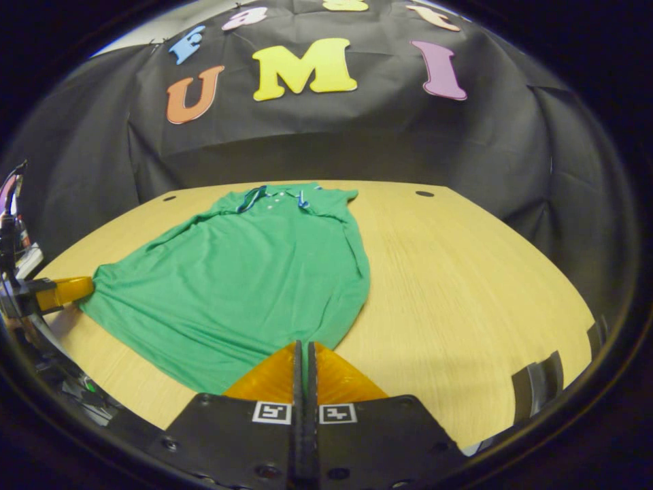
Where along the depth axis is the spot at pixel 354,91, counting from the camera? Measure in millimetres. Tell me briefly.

The spot at pixel 354,91 sits about 517mm away.

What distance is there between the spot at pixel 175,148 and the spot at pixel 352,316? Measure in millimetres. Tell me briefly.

I get 959mm.

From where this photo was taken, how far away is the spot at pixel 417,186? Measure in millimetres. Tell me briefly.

It's roughly 647mm from the lens.

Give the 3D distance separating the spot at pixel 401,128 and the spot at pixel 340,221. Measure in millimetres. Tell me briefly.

Around 459mm, point to point.

